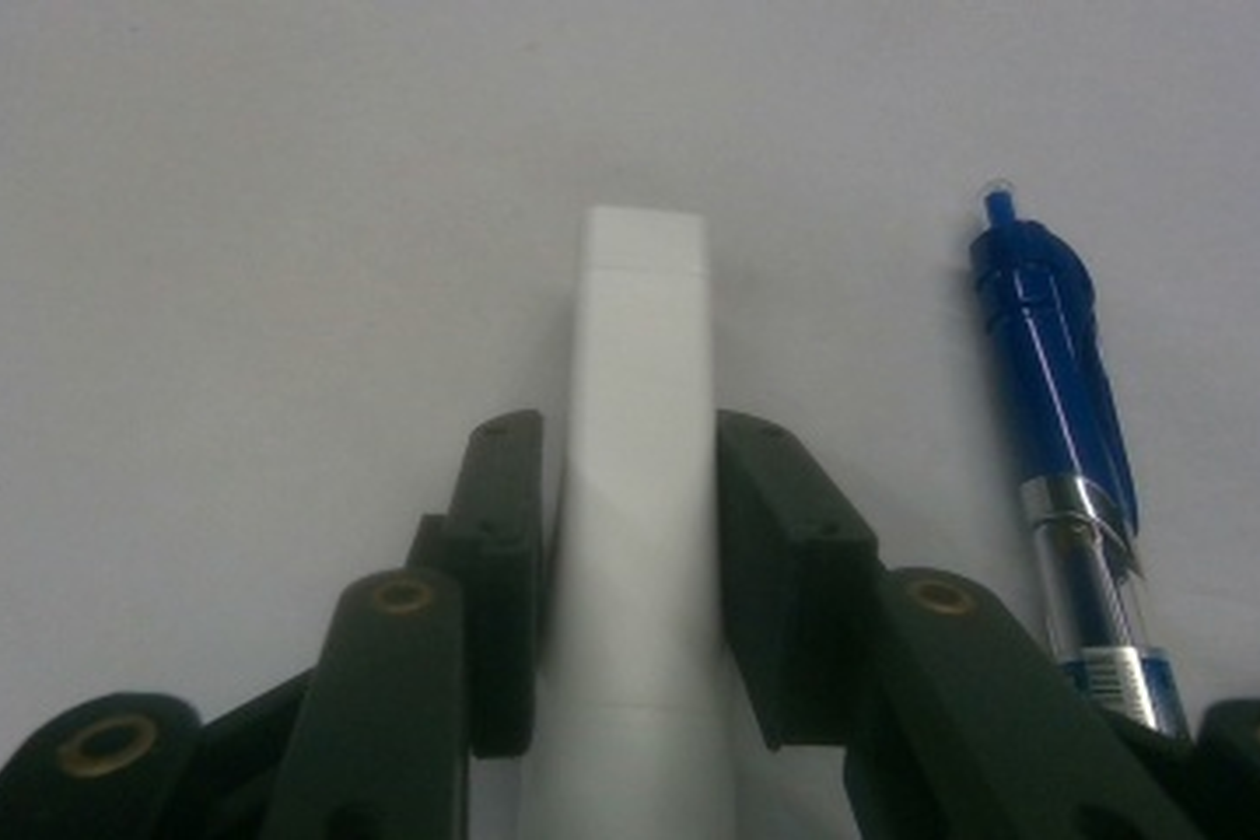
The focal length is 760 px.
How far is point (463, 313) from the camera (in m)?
0.136
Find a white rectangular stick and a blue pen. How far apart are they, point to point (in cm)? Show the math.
White rectangular stick: pixel (638, 526), depth ≈ 7.8 cm
Blue pen: pixel (1062, 474), depth ≈ 10.4 cm
Offset in the image plane ≈ 6.1 cm
Depth offset = 10.4 − 7.8 = 2.6 cm
Distance = √(offset in the image plane² + depth offset²) = √(6.1² + 2.6²) = 6.6 cm
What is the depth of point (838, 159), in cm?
14.5
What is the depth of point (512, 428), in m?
0.090
